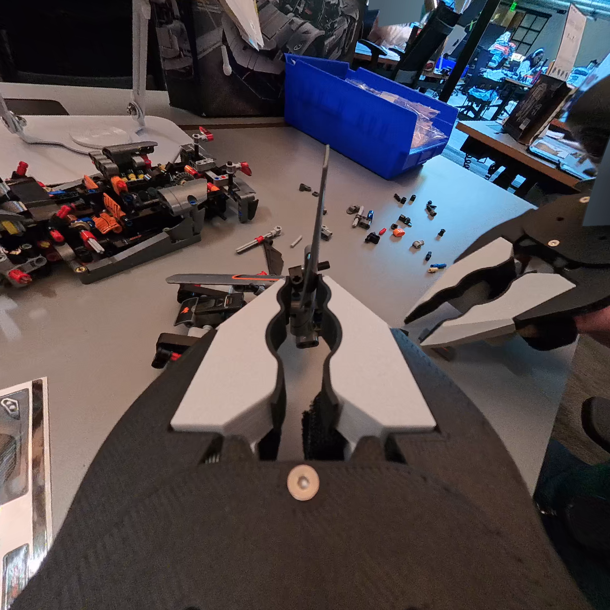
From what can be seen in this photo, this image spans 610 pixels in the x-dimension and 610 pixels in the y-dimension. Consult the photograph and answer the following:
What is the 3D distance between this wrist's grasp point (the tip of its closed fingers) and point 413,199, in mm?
366

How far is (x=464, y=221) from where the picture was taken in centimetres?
42.4

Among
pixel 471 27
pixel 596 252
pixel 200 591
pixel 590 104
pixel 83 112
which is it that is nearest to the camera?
pixel 200 591

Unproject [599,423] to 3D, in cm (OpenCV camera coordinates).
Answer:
(34.5, 13.8, 29.9)

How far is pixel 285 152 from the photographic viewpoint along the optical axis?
44.0 centimetres

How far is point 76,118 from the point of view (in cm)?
34.4

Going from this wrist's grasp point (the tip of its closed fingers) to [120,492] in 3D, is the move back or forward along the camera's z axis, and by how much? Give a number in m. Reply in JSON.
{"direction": "back", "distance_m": 0.100}

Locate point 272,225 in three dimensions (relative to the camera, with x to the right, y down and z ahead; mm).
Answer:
(-38, -93, 299)

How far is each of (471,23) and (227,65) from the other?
12.806 ft

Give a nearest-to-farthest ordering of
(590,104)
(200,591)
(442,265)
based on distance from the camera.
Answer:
(200,591) → (590,104) → (442,265)

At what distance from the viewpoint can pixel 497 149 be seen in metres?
1.37

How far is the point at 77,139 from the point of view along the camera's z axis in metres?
0.30

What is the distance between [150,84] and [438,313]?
46.91 inches

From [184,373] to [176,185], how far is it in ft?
0.76

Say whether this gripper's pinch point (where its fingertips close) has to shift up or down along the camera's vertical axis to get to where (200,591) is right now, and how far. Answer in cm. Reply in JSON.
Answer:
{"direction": "down", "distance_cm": 5.7}

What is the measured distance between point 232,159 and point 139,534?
433 millimetres

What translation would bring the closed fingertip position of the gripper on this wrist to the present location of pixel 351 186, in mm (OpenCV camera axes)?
(75, -175, 261)

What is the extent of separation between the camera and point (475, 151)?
1484 millimetres

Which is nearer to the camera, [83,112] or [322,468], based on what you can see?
[322,468]

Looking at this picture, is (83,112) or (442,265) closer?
(442,265)

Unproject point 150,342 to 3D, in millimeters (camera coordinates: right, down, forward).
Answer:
(-108, 27, 179)

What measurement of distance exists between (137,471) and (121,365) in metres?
0.14

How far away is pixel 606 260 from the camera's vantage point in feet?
0.52

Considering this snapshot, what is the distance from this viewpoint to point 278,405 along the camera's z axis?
0.07 m

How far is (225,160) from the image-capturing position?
1.226 ft

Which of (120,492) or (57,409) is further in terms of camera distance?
(57,409)

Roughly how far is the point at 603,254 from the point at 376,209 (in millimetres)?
261
